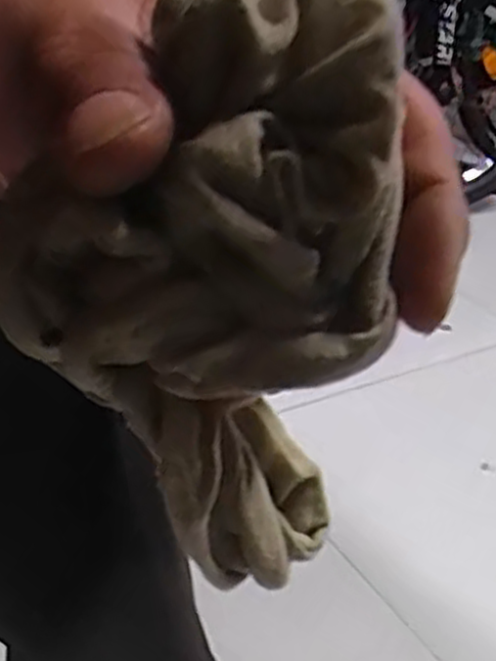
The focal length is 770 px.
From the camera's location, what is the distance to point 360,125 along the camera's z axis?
0.123m

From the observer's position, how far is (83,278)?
0.462 ft

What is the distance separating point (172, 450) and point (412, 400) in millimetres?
907

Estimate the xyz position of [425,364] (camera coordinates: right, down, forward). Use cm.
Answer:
(26.4, 5.1, 117.0)

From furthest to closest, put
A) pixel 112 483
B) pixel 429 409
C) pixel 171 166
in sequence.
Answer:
1. pixel 429 409
2. pixel 112 483
3. pixel 171 166

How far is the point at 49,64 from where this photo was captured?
0.421 feet

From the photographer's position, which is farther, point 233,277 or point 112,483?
point 112,483

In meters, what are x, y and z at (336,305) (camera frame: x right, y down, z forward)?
(0.017, -0.005, 0.149)

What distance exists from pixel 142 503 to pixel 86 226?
0.327 metres

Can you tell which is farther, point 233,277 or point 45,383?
point 45,383

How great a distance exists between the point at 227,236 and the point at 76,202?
0.027m

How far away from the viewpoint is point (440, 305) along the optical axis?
0.151m

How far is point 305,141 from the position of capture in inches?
5.05

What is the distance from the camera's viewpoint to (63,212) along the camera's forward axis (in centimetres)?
13.5

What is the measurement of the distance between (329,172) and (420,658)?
698 millimetres

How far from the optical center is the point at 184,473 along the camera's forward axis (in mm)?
167

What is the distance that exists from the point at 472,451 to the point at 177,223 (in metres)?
0.921

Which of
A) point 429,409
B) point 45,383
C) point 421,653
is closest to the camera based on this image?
point 45,383

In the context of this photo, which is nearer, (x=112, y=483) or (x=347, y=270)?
(x=347, y=270)

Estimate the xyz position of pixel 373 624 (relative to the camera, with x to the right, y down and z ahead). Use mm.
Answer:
(121, 284, 743)

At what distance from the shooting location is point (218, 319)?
5.68 inches

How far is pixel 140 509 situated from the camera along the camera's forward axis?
1.446 ft
